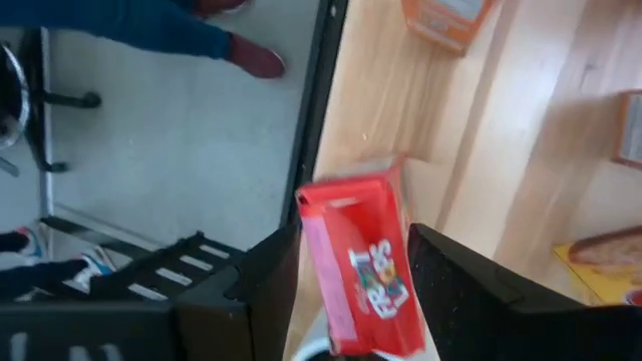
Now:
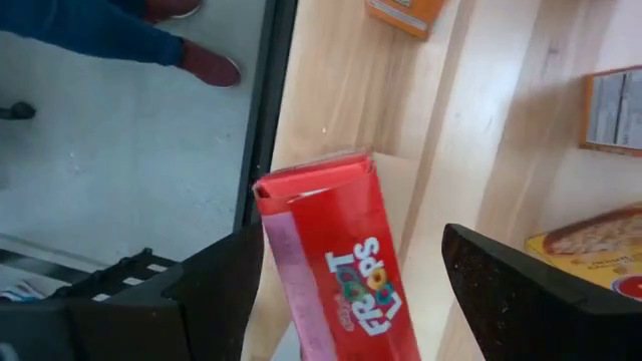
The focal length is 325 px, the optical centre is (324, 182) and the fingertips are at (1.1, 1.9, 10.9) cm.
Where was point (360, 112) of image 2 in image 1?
[398, 122]
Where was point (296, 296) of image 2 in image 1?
[325, 283]
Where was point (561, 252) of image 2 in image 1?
[585, 261]
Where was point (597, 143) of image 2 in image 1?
[629, 159]
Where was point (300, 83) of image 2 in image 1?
[344, 93]
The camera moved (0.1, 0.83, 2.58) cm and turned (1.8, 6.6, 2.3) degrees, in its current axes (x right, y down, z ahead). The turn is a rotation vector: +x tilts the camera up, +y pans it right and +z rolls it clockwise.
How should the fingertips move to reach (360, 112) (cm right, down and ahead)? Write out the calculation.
Same point in image 1: (398, 122)
Lens distortion: small
Corrected for the turn = (398, 122) rotated by (-1.8, -6.6, -2.3) degrees = (357, 131)
Shift in y = 131 − 112 = 19 px
Pixels from centre = 131 − 182 = -51 px
Depth = (focal length × move down − pixels from centre × move ahead) ÷ shift = (325 × 0.83 − (-51) × 2.58) ÷ 19 = (269.75 − (-131.58)) ÷ 19 = 401.33 ÷ 19 = 21.1 cm
Right of the camera = (x − centre x) × depth ÷ focal length = (360 − 324) × 21.1 ÷ 325 = 2.3 cm
Down from the camera = (y − centre y) × depth ÷ focal length = (112 − 182) × 21.1 ÷ 325 = -4.5 cm
Offset = (right, down, depth) − fingertips = (2.3, -4.5, 21.1) − (1.1, 1.9, 10.9) = (1.2, -6.4, 10.2) cm
Between the fingers? no
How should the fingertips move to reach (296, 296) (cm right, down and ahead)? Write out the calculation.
Same point in image 1: (325, 283)
Lens distortion: small
Corrected for the turn = (325, 283) rotated by (-1.8, -6.6, -2.3) degrees = (292, 296)
Shift in x = 292 − 296 = -4 px, too small to triangulate
Depth ≈ 9.2 cm
Right of the camera = (x − centre x) × depth ÷ focal length = (296 − 324) × 9.2 ÷ 325 = -0.8 cm
Down from the camera = (y − centre y) × depth ÷ focal length = (296 − 182) × 9.2 ÷ 325 = 3.2 cm
Offset = (right, down, depth) − fingertips = (-0.8, 3.2, 9.2) − (1.1, 1.9, 10.9) = (-1.9, 1.3, -1.7) cm
Between the fingers? yes
